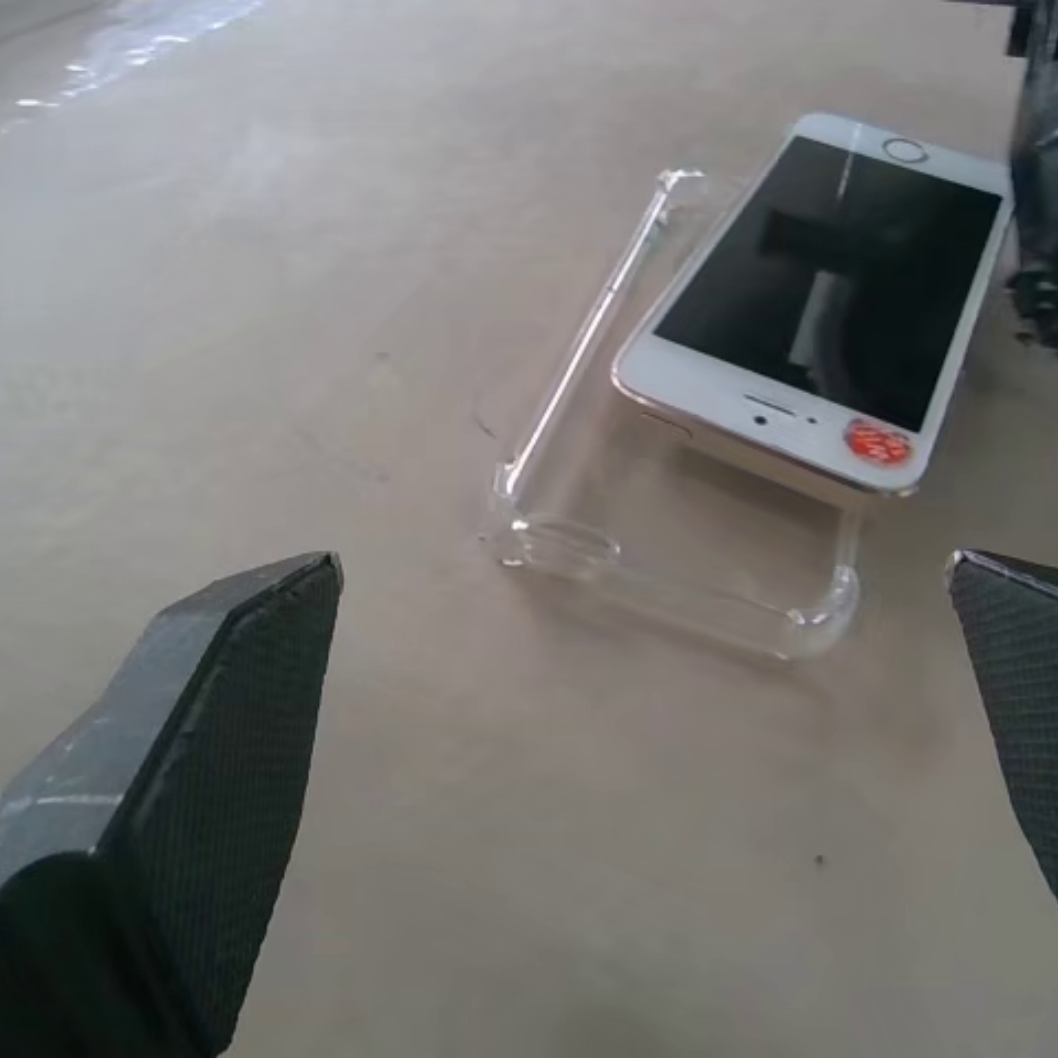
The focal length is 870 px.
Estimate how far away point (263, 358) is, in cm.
17.5
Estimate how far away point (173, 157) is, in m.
0.22
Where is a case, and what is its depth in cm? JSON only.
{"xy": [651, 527], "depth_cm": 15.7}
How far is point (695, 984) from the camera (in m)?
0.11
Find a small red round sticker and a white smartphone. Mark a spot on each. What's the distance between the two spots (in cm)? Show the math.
Small red round sticker: pixel (882, 446), depth ≈ 14.7 cm
White smartphone: pixel (810, 340), depth ≈ 16.4 cm
Difference in the image plane ≈ 2.3 cm
Depth difference = 16.4 - 14.7 = 1.7 cm
Total distance = sqrt(difference in the image plane^2 + depth difference^2) = sqrt(2.3^2 + 1.7^2) = 2.9 cm
